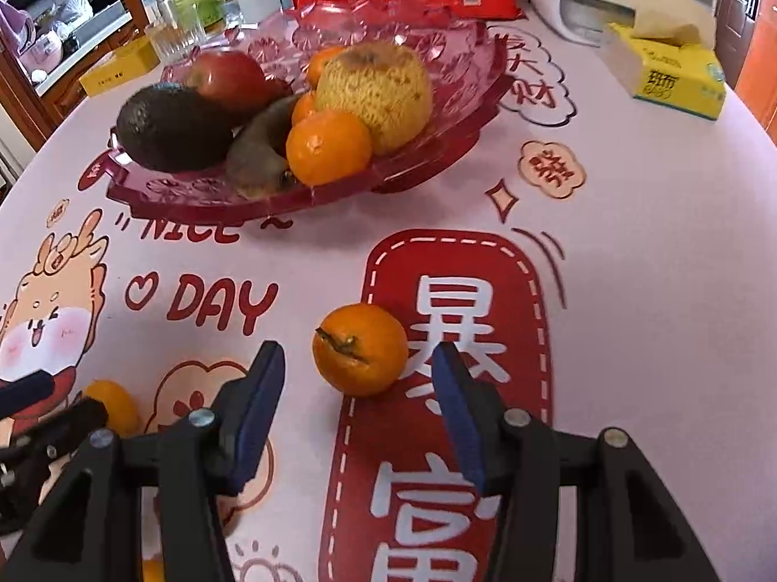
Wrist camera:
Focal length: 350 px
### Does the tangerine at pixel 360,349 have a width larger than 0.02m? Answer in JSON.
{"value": true}

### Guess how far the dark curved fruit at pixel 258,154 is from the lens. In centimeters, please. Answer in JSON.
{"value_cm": 18.2}

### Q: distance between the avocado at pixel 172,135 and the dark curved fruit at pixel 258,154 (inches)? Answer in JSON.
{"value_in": 2.1}

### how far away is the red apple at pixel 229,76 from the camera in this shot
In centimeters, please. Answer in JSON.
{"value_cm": 20.5}

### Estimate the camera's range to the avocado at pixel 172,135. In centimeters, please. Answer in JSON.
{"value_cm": 17.1}

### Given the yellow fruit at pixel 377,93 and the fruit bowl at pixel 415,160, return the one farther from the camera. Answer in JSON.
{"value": "yellow fruit"}

